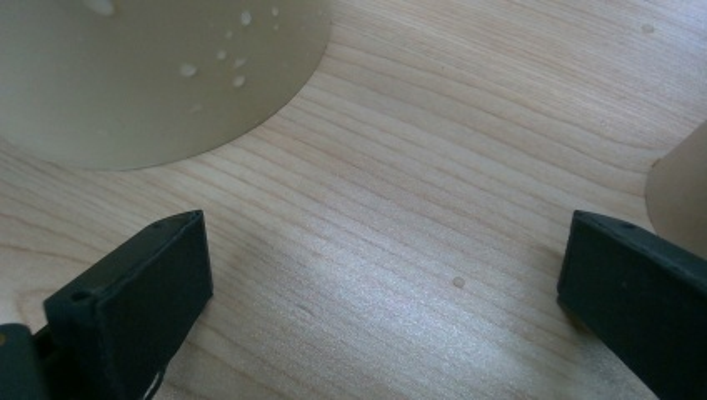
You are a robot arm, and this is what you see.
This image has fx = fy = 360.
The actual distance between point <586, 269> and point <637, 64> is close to 10 centimetres.
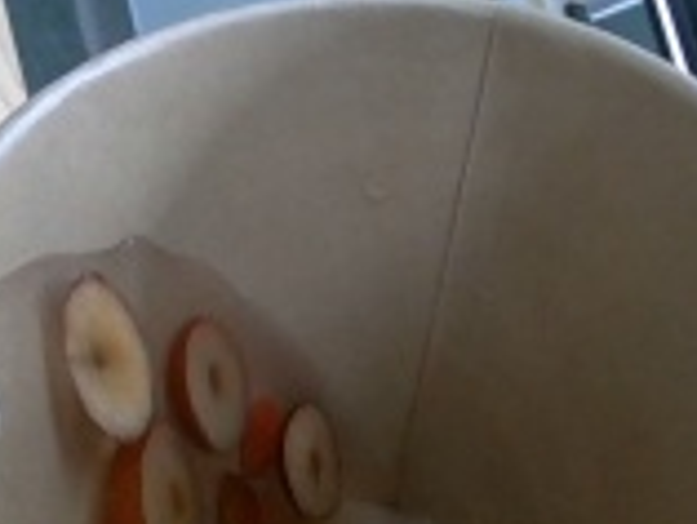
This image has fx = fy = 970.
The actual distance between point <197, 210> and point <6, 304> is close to 3 centimetres.
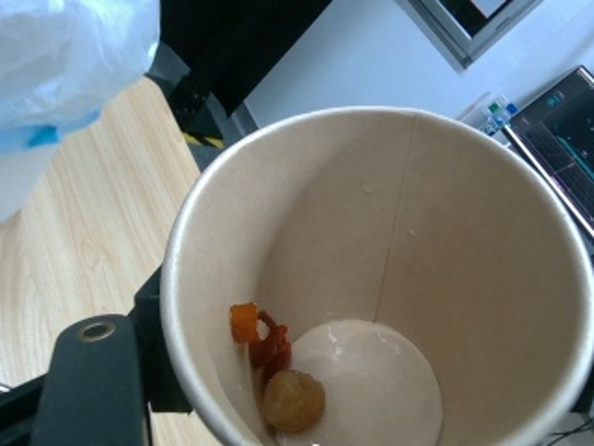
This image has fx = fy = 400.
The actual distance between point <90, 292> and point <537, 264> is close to 38 centimetres.
